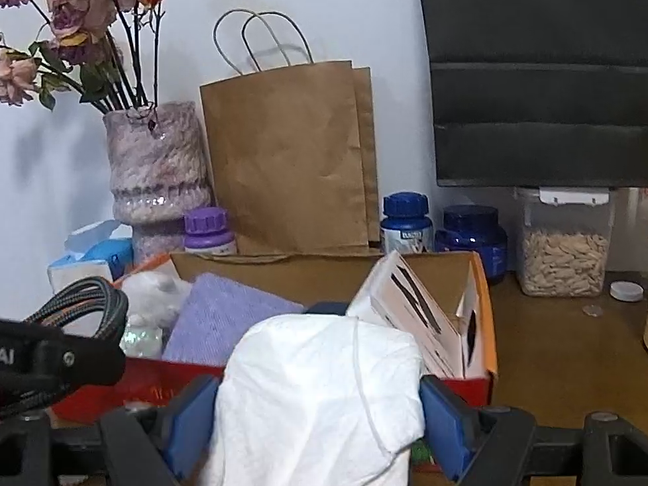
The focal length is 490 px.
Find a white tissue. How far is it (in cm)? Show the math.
Pixel: (318, 416)
Edges: (215, 415), (423, 418)
Span in the image = sqrt((423 - 215)^2 + (418 - 415)^2) = 208 px
Actual span ≈ 5.2 cm
Depth = focal length * actual span / span in the image = 490 * 5.2 / 208 = 12.2 cm
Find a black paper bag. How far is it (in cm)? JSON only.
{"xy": [542, 28], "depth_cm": 40.5}
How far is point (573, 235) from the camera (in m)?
0.467
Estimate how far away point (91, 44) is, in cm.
45.5
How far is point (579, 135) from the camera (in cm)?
42.1
